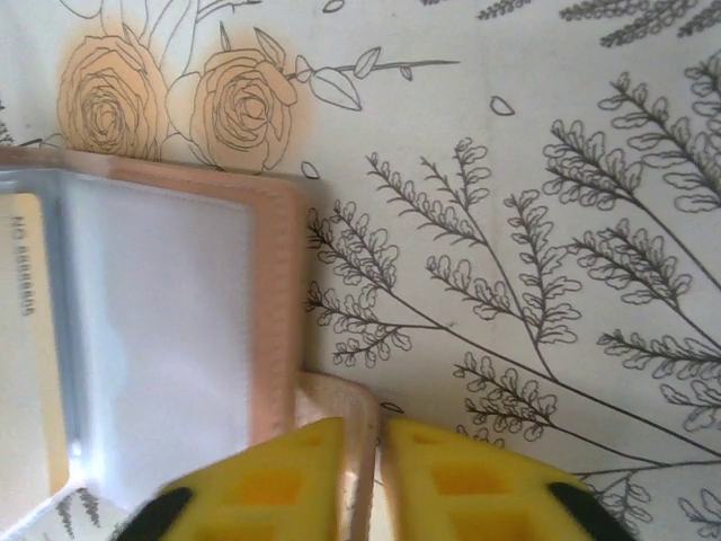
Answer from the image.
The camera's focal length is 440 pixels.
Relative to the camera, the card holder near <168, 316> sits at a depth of 10 cm.
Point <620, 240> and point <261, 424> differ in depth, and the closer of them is point <620, 240>.
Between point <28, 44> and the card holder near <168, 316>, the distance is 8 cm.
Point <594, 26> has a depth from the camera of 6 cm.
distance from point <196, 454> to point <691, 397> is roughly 10 cm
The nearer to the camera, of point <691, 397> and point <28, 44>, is point <691, 397>.
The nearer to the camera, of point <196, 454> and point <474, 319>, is point <474, 319>.
